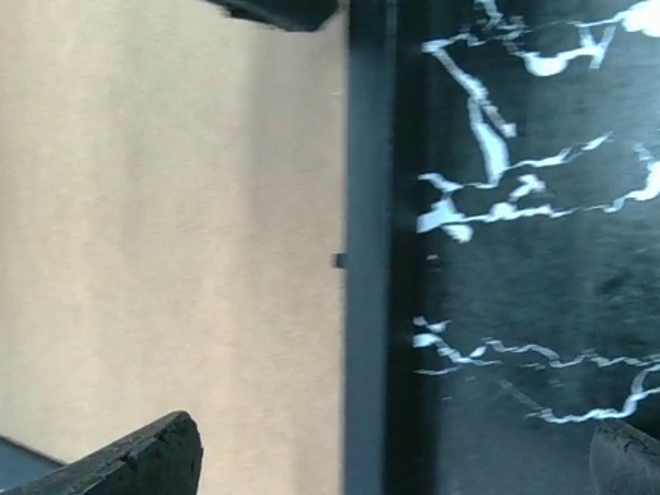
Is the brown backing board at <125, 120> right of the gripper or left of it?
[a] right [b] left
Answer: b
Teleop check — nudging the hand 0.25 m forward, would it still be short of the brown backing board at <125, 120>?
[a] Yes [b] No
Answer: b
